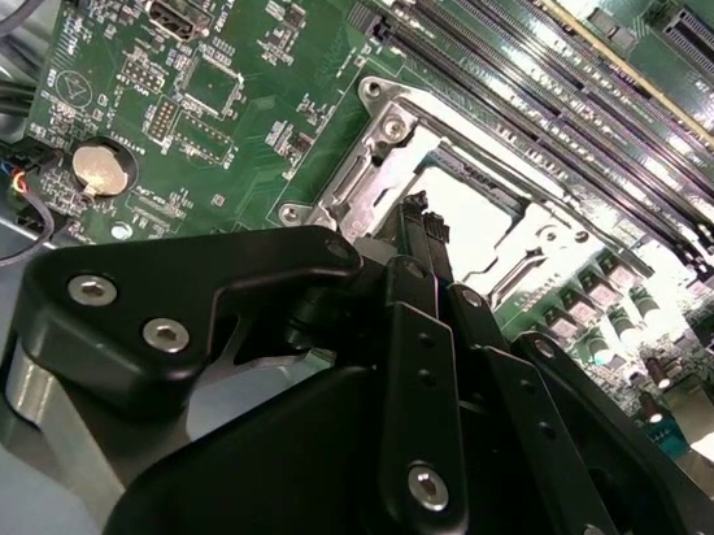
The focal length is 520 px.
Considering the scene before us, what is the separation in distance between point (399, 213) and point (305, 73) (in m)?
0.055

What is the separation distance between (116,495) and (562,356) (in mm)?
95

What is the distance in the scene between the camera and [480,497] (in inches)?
2.90

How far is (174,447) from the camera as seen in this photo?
70 millimetres

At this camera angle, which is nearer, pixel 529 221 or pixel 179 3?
pixel 179 3

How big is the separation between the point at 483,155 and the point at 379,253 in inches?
2.57

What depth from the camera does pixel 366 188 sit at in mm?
180

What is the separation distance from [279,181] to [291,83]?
36mm

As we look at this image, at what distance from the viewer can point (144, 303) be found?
0.249 feet

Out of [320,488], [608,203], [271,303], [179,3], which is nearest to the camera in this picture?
[320,488]

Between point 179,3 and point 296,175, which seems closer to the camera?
point 179,3

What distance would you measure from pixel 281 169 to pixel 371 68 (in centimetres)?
4.9

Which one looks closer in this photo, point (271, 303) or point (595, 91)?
point (271, 303)

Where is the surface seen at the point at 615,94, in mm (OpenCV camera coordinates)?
(82, -55, 159)

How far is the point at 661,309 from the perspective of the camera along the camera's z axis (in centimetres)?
19.5

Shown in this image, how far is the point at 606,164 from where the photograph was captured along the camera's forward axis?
17.1 centimetres

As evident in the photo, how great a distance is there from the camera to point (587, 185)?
17.5 cm

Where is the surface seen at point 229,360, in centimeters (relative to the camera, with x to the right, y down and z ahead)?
(-2.4, 1.8, 9.8)

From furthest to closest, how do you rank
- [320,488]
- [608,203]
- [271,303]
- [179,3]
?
[608,203]
[179,3]
[271,303]
[320,488]

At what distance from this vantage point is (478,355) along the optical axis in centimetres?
10.2

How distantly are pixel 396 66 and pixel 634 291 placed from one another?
129 mm

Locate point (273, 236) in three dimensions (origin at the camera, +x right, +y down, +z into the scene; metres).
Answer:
(-0.017, -0.006, 0.107)

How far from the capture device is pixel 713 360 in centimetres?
21.6
